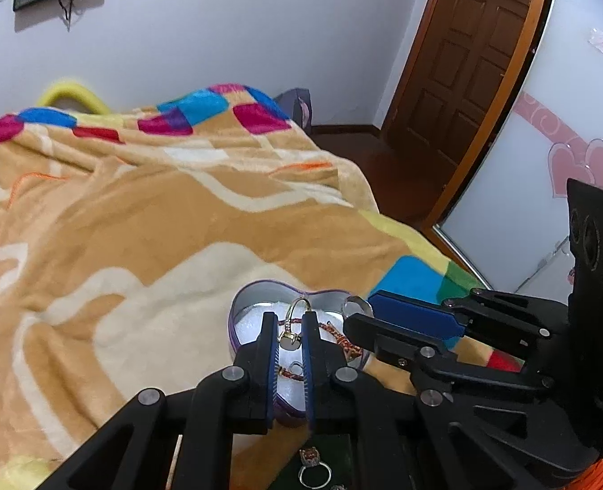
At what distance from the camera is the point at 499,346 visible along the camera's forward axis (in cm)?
11.8

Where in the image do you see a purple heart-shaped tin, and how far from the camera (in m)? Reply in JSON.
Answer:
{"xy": [245, 296], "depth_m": 0.189}

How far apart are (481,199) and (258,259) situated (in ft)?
3.697

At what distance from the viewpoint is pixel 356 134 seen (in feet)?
6.684

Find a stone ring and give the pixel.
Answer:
[314,466]

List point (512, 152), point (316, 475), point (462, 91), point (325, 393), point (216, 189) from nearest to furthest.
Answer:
point (325, 393), point (316, 475), point (216, 189), point (512, 152), point (462, 91)

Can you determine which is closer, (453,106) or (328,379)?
(328,379)

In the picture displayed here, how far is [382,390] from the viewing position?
0.070 metres

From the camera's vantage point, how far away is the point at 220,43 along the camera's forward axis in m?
1.002

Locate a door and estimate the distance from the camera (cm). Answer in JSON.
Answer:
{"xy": [466, 61], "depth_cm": 122.2}

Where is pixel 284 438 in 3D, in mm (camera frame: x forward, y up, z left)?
(144, -123, 10)

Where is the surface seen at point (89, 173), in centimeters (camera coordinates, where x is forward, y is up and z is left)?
(32.1, 11.3, 32.5)

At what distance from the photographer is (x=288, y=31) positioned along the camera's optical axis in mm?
1124

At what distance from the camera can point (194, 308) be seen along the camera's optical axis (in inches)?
7.85

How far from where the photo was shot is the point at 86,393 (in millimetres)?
123

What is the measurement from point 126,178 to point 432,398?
0.989 feet

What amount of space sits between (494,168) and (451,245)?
425 millimetres

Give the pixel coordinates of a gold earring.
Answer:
(293, 328)

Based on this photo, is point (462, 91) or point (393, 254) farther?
point (462, 91)

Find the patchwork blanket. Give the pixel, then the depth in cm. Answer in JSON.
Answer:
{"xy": [111, 231], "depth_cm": 20.0}

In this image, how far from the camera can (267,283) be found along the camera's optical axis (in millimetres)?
199

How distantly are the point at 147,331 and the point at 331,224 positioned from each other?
21.0cm
